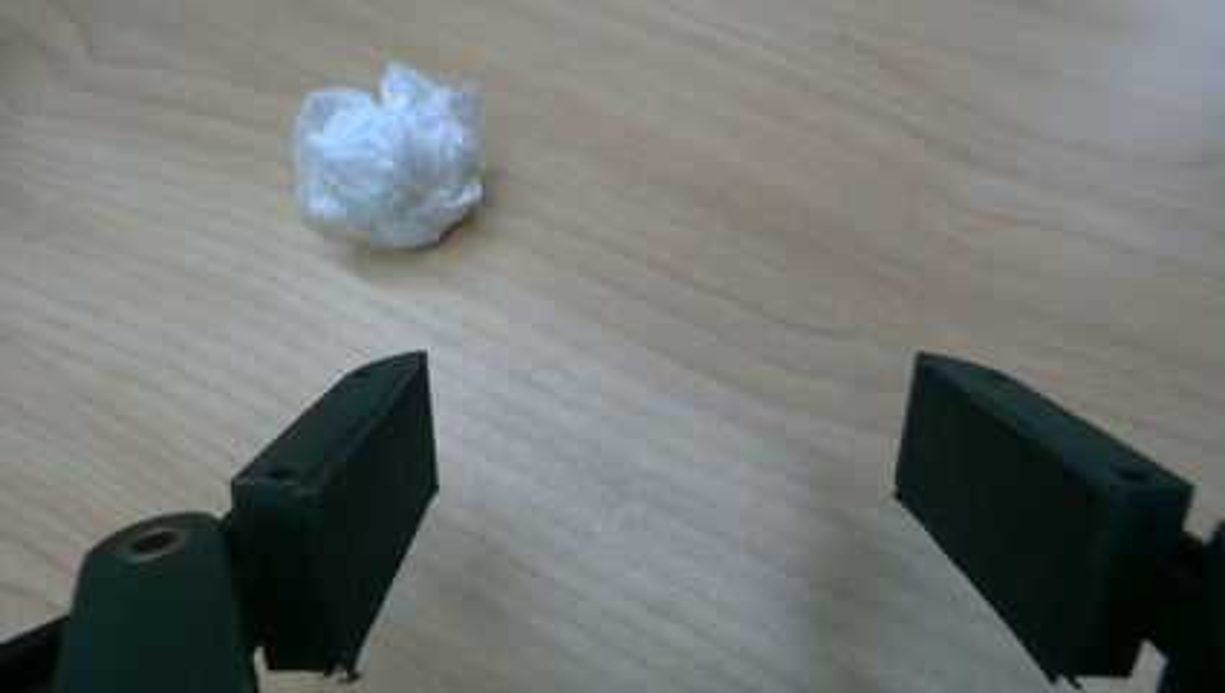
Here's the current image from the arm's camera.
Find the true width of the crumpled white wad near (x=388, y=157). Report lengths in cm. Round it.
That'd be about 4 cm.
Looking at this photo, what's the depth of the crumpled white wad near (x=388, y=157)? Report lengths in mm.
Its depth is about 124 mm.
